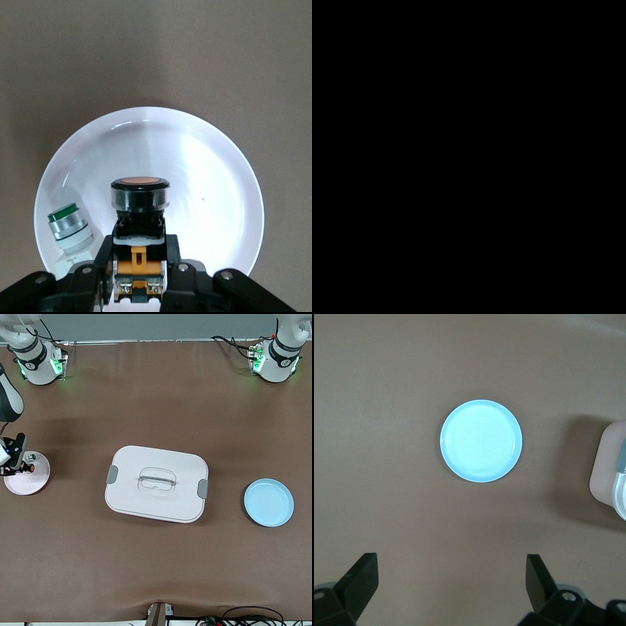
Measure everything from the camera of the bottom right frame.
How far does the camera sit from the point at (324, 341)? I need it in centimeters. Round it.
~55 cm.
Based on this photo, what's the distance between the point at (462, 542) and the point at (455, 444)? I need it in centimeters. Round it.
~23 cm.
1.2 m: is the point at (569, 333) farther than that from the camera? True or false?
False.
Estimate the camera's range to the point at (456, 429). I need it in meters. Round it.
~0.58 m.
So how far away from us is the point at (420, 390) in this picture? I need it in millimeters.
~573 mm.
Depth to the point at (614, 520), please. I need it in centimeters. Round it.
~63 cm.
